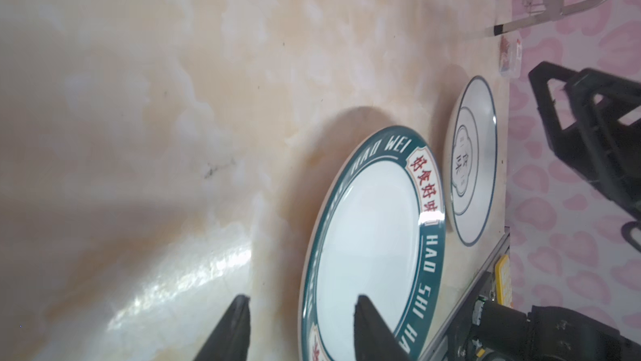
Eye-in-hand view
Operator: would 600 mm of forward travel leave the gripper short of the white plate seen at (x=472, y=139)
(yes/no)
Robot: No.
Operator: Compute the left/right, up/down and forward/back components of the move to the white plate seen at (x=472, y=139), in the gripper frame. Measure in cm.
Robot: 25.1 cm to the right; 6.4 cm down; 29.1 cm forward.
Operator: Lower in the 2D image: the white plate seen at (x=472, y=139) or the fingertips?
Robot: The fingertips.
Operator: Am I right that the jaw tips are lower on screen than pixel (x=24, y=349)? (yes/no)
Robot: No.
